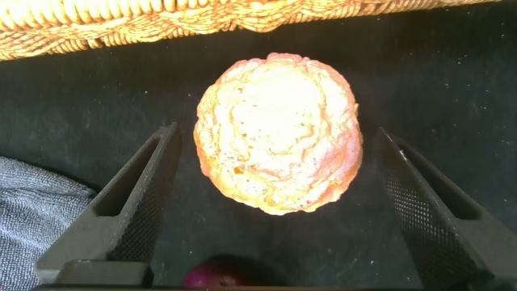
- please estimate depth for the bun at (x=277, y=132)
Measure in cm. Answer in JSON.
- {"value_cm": 9.2}
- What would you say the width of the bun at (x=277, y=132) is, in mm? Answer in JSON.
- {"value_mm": 66}
